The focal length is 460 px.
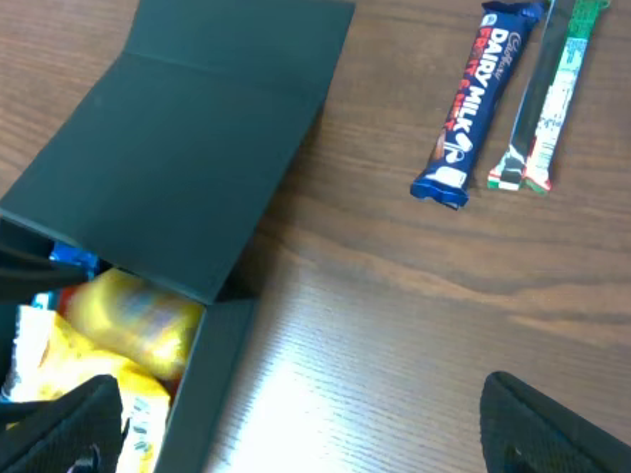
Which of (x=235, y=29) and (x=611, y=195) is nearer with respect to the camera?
(x=611, y=195)

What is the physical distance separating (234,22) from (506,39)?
215 mm

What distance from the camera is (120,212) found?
0.327 meters

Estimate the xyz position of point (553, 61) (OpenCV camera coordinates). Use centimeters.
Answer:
(15.3, -11.2, 30.4)

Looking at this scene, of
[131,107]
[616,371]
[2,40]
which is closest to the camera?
[616,371]

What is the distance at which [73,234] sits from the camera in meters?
0.322

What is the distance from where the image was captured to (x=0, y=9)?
0.461 meters

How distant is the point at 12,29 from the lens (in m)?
0.456

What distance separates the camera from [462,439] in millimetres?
323

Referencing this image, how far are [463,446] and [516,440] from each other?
0.273 m

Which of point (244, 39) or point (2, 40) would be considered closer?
point (244, 39)

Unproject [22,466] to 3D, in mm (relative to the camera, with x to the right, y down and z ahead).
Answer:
(-40, 31, 60)

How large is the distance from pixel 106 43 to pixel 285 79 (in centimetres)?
18.7

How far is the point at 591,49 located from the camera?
1.037 ft

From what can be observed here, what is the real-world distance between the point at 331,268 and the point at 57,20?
0.365m

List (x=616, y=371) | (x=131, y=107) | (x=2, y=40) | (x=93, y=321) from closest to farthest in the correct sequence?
1. (x=616, y=371)
2. (x=93, y=321)
3. (x=131, y=107)
4. (x=2, y=40)

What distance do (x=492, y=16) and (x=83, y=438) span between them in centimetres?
34.2

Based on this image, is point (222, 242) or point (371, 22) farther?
point (371, 22)

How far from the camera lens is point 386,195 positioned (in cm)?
34.6

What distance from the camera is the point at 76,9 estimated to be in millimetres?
435

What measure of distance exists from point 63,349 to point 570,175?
15.12 inches

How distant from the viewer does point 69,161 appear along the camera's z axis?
35.7 cm

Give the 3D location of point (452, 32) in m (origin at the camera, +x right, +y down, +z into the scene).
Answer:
(0.099, -0.149, 0.341)
